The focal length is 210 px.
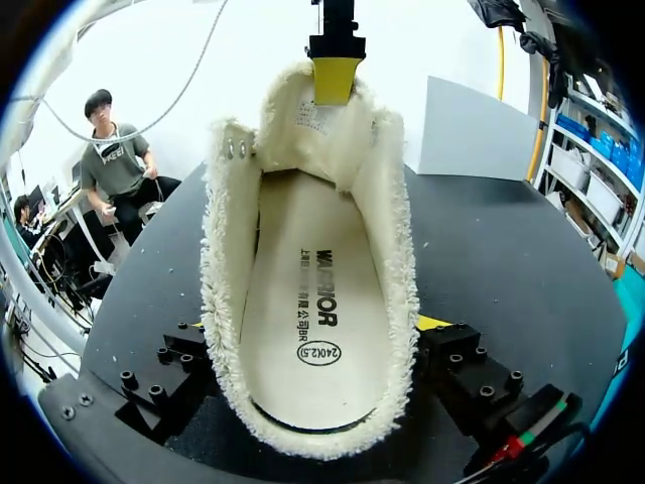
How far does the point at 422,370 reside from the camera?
6.6 cm

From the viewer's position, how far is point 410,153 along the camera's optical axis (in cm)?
27.4

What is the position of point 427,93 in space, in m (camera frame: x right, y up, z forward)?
(0.127, 0.178, 0.192)

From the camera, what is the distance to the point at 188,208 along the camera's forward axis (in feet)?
0.740

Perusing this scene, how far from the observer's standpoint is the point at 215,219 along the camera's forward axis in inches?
2.92

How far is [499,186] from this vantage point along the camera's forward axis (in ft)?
0.837

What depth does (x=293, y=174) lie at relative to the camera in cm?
15.7

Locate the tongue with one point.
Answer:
(307, 122)

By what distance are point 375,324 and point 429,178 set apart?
24.3 cm

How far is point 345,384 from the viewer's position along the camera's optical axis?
64 millimetres

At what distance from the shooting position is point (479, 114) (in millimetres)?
202

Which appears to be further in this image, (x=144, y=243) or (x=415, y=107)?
(x=415, y=107)

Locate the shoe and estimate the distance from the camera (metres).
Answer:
(311, 303), 0.094 metres

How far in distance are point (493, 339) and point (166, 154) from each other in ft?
6.285

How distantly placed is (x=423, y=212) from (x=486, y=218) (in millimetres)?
83

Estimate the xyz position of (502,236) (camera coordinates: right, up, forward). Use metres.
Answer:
(0.186, 0.003, 0.164)

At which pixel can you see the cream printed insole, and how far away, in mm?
(317,323), 87 mm

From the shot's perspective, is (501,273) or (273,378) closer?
(273,378)

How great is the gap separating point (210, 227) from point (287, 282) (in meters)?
0.047

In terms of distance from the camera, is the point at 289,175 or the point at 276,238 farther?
the point at 289,175
